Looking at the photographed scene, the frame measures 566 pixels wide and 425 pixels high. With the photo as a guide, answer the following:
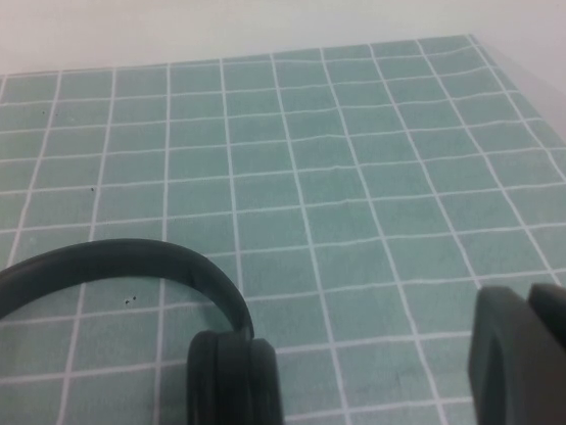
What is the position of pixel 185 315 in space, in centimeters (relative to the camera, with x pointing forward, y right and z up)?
(34.4, -5.4, -5.7)

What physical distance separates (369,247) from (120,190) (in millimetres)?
175

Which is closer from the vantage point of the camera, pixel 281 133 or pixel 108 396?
pixel 108 396

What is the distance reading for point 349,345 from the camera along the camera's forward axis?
1.065 feet

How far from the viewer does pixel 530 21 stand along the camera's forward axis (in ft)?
1.935

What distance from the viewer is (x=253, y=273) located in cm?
36.3

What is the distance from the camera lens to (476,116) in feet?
1.622

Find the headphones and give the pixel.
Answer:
(233, 386)

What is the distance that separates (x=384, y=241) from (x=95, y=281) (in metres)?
0.176

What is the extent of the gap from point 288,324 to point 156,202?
0.445 feet

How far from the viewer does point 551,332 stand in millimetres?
95

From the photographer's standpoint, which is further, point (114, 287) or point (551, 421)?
point (114, 287)

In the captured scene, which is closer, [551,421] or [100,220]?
[551,421]

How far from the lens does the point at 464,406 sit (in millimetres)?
300

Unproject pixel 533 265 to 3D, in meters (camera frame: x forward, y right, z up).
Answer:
(0.370, 0.149, -0.031)

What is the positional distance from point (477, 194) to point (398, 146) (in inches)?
2.88

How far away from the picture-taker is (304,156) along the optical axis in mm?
454

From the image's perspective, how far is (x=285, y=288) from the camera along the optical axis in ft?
1.163
